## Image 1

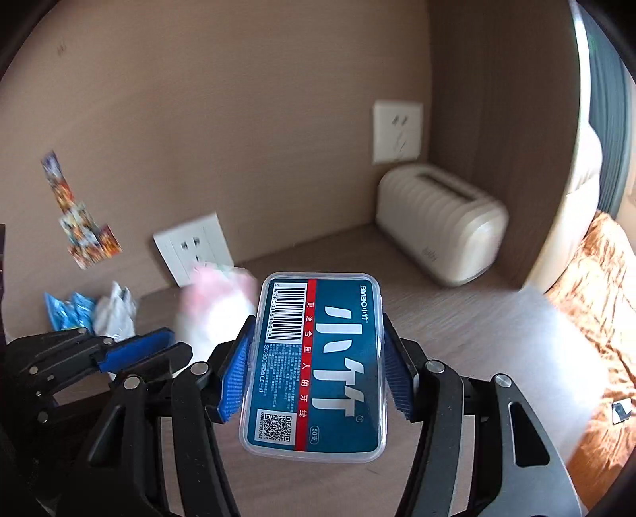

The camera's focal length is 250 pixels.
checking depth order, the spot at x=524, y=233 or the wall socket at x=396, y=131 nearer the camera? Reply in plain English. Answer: Weighing the spot at x=524, y=233 against the wall socket at x=396, y=131 for camera distance, the nearer is the spot at x=524, y=233.
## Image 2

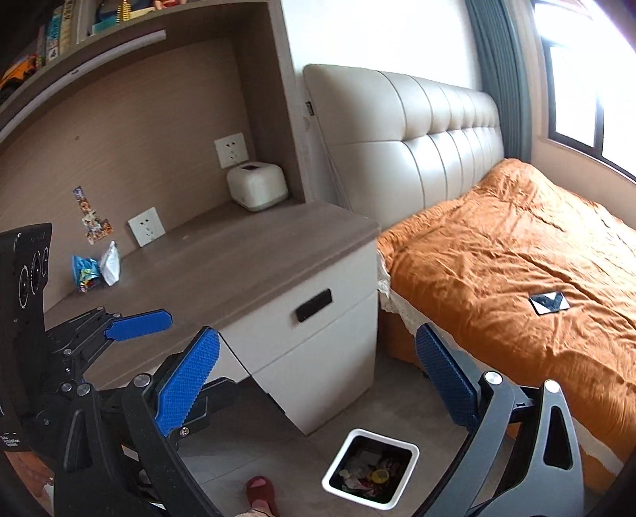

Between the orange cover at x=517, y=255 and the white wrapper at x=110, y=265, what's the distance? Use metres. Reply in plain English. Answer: The 3D distance between the orange cover at x=517, y=255 and the white wrapper at x=110, y=265 comes to 1.228 m.
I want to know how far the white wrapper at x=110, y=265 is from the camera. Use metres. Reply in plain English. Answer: From where the picture was taken, the white wrapper at x=110, y=265 is about 0.421 m away.
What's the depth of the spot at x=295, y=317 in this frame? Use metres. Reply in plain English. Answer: In this image, the depth of the spot at x=295, y=317 is roughly 0.414 m.
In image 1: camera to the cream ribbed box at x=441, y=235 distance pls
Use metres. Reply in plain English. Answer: In camera coordinates, the cream ribbed box at x=441, y=235 has a depth of 0.241 m.
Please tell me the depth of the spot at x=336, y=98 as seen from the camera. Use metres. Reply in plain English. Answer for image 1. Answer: From the lens, the spot at x=336, y=98 is about 0.243 m away.
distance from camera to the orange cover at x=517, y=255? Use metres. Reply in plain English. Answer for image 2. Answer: Judging by eye, the orange cover at x=517, y=255 is 0.658 m from the camera.
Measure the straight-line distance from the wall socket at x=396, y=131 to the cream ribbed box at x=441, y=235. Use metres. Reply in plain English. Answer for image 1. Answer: The Euclidean distance from the wall socket at x=396, y=131 to the cream ribbed box at x=441, y=235 measures 0.162 m.
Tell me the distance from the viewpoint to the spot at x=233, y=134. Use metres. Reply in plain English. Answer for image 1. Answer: The range from the camera to the spot at x=233, y=134 is 0.228 m.
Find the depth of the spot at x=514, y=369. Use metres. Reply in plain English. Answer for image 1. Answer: Measured from the camera, the spot at x=514, y=369 is 0.170 m away.
